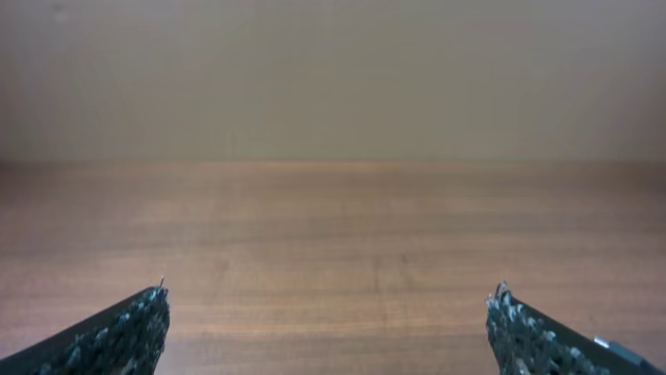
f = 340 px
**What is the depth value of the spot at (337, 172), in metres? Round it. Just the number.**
0.59

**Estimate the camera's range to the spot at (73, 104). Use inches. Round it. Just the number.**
22

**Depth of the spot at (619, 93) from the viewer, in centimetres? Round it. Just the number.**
60

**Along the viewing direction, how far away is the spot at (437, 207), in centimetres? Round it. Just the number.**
50

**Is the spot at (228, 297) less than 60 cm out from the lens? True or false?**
true

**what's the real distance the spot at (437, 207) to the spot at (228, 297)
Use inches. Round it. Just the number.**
12

